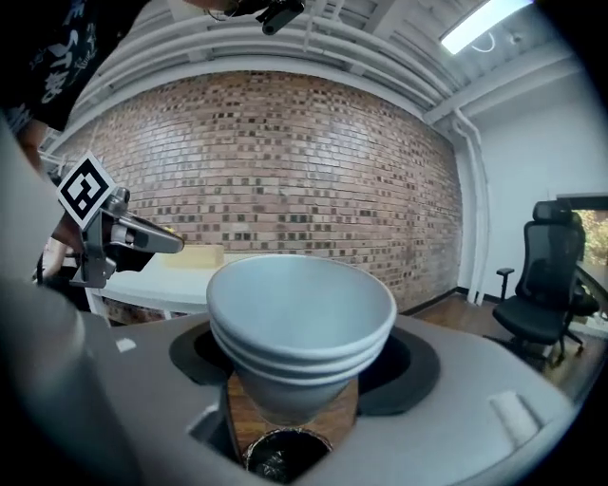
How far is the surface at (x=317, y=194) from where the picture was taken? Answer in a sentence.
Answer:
Seen from the camera, the surface at (x=317, y=194) lies at a depth of 35.7 inches.
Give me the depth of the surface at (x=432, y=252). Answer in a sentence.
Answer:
The range from the camera to the surface at (x=432, y=252) is 46.8 inches.
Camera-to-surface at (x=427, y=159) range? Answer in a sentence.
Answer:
The estimated depth of the surface at (x=427, y=159) from the camera is 44.4 inches.
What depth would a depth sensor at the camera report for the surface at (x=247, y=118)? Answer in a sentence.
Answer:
The distance between the camera and the surface at (x=247, y=118) comes out to 30.7 inches.
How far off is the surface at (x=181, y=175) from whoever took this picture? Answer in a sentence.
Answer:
The distance between the lens and the surface at (x=181, y=175) is 28.4 inches.
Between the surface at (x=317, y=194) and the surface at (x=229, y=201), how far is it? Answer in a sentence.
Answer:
The surface at (x=229, y=201) and the surface at (x=317, y=194) sit about 21.8 inches from each other.
